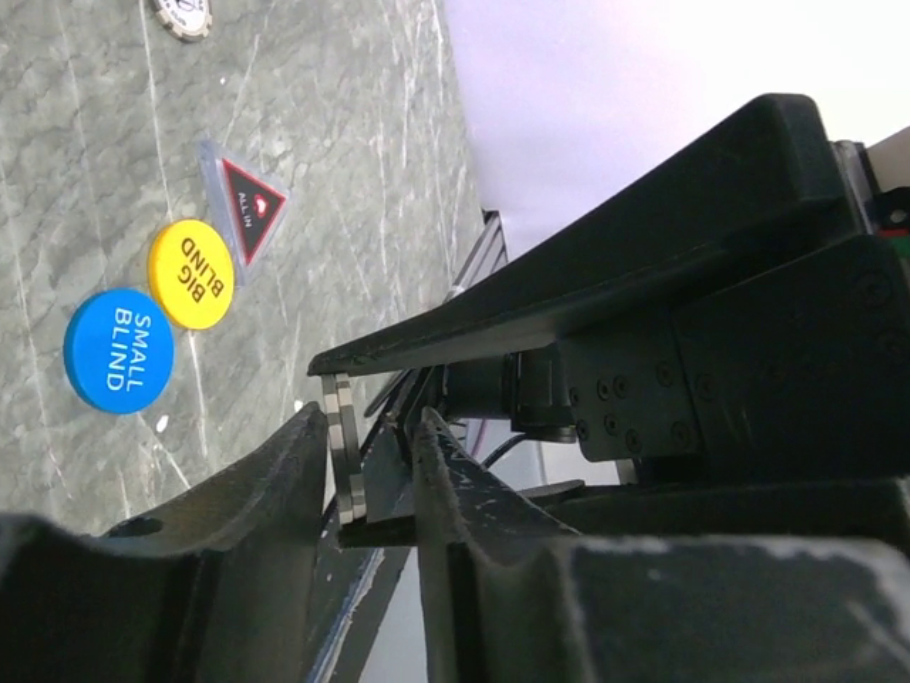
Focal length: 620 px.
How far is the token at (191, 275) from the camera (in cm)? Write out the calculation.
Actual size: about 4.9 cm
Edges: (191, 219), (191, 327)
Size in pixels = 327 - 219 = 108 px
Distance = focal length * actual size / size in pixels = 620 * 4.9 / 108 = 28.1 cm
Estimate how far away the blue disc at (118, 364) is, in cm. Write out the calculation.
Actual size: about 4.9 cm
Edges: (118, 289), (118, 413)
Size in pixels = 413 - 289 = 124 px
Distance = focal length * actual size / size in pixels = 620 * 4.9 / 124 = 24.5 cm
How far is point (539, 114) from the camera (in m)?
0.682
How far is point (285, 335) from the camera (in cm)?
35.4
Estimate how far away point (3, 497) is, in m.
0.204
